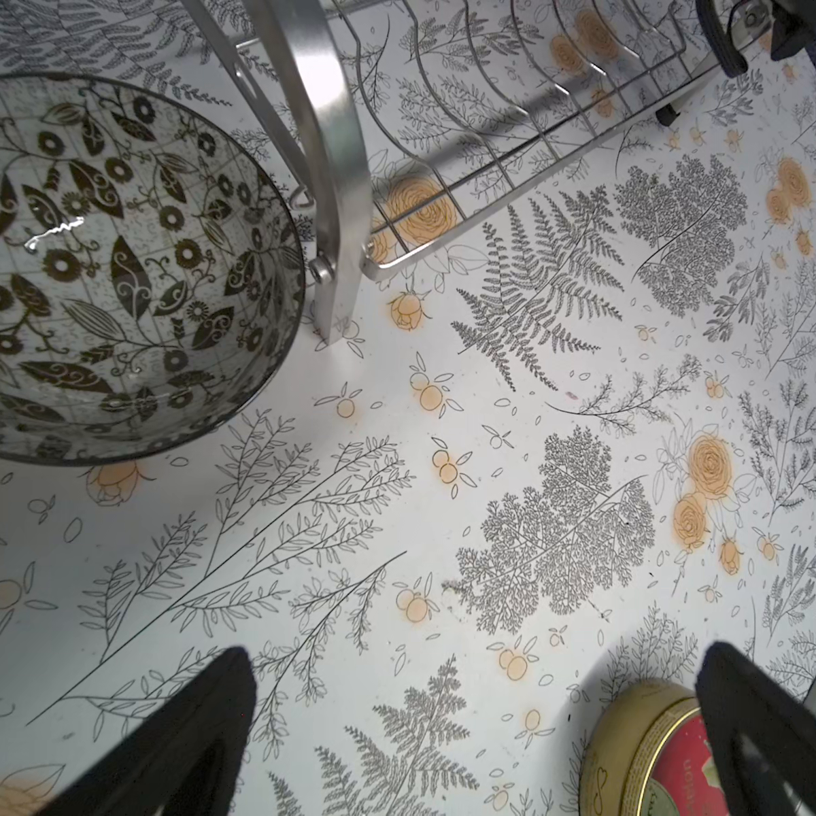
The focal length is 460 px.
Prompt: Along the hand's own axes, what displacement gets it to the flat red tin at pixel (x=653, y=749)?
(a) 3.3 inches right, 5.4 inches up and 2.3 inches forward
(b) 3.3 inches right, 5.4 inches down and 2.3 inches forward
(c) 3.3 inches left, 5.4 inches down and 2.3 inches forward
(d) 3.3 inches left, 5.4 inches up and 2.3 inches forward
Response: (b) 3.3 inches right, 5.4 inches down and 2.3 inches forward

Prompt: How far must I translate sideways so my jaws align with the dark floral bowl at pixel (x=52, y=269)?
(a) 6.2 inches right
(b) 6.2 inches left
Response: (b) 6.2 inches left

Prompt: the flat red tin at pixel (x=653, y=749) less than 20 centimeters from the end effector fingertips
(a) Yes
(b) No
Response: (a) Yes

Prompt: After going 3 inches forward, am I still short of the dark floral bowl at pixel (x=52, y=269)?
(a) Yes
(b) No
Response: (a) Yes

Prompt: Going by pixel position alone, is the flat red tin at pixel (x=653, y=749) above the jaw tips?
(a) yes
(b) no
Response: (b) no

